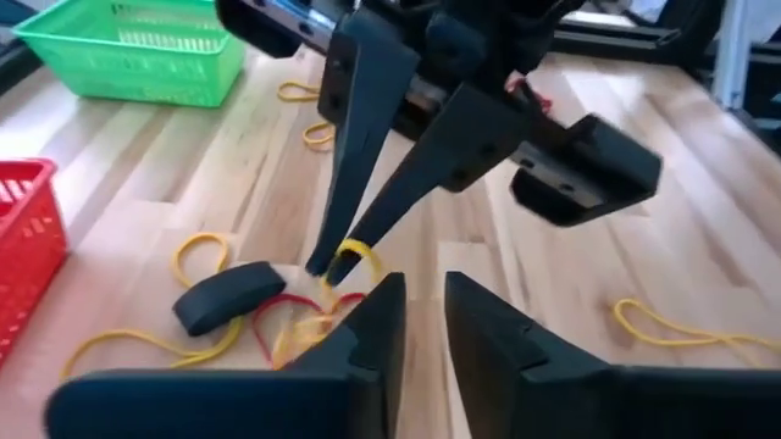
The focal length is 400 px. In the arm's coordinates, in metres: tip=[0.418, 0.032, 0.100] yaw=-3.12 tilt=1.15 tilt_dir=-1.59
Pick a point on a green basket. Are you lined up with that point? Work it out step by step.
Green basket: at (148, 50)
Where the gripper would land, going straight down: (396, 429)
Error right in the image: about -0.197 m
Error up in the image: about 0.244 m
Image right, in the arm's axes = (cos(yaw), sin(yaw)) = (cos(-3.12), sin(-3.12)) = (-1.000, -0.022)
Image up, in the arm's axes = (-sin(yaw), cos(yaw)) = (0.022, -1.000)
Move = error right * image right + error up * image up = -0.197 * (-1.000, -0.022) + 0.244 * (0.022, -1.000) = (0.202, -0.240) m
New position = tip + move = (0.418, 0.032) + (0.202, -0.240) = (0.620, -0.208) m
Distance to move = sqrt(0.202^2 + (-0.240)^2) = 0.314 m
Lined up (within 0.02 m)? 0.314 >= 0.02, so no
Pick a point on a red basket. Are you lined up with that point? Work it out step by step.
Red basket: at (33, 244)
Where the gripper would land, going straight down: (396, 429)
Error right in the image: about -0.187 m
Error up in the image: about 0.069 m
Image right, in the arm's axes = (cos(yaw), sin(yaw)) = (cos(-3.12), sin(-3.12)) = (-1.000, -0.022)
Image up, in the arm's axes = (-sin(yaw), cos(yaw)) = (0.022, -1.000)
Move = error right * image right + error up * image up = -0.187 * (-1.000, -0.022) + 0.069 * (0.022, -1.000) = (0.189, -0.065) m
New position = tip + move = (0.418, 0.032) + (0.189, -0.065) = (0.607, -0.033) m
Distance to move = sqrt(0.189^2 + (-0.065)^2) = 0.200 m
Lined up (within 0.02 m)? 0.200 >= 0.02, so no
